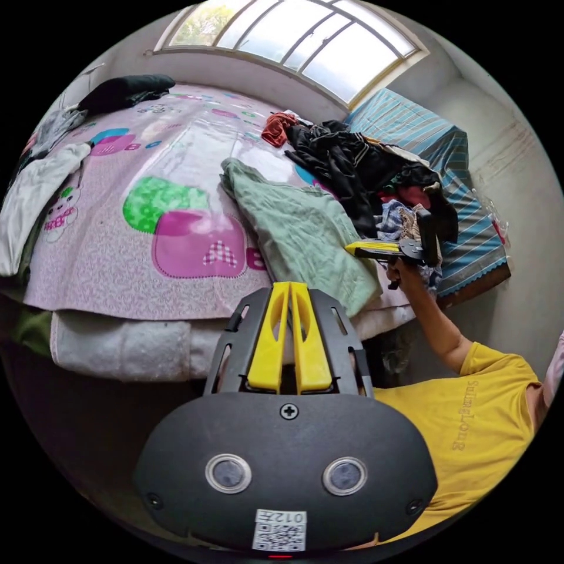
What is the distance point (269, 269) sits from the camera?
285 millimetres

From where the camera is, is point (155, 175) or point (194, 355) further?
point (155, 175)

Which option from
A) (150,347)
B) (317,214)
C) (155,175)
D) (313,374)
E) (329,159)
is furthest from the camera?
(329,159)

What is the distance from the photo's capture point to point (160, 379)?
6.21 inches

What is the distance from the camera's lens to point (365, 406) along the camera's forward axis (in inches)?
1.82

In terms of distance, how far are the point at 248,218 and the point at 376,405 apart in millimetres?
312

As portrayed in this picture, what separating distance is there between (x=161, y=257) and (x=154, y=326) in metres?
0.103

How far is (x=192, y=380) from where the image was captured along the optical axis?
18.7 centimetres

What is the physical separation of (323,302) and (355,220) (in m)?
0.628

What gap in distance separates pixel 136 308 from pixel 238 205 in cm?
27.0

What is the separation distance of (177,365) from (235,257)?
0.186 metres

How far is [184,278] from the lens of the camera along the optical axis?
21.3cm

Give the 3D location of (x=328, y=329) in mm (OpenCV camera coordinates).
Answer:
(24, 22, 85)

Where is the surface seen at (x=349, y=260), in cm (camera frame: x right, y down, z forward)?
(16.6, -6.6, 39.2)

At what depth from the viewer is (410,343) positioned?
1329mm

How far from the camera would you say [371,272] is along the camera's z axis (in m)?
0.432

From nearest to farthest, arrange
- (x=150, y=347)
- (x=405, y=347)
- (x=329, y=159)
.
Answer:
(x=150, y=347) < (x=329, y=159) < (x=405, y=347)

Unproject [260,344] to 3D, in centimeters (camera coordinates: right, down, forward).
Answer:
(-1.1, 2.8, 7.8)

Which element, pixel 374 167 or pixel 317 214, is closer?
pixel 317 214

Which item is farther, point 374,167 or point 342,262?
point 374,167

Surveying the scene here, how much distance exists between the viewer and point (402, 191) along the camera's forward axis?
0.745m

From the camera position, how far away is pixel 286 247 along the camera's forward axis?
0.950 feet

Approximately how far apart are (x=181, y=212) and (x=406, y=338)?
1900mm
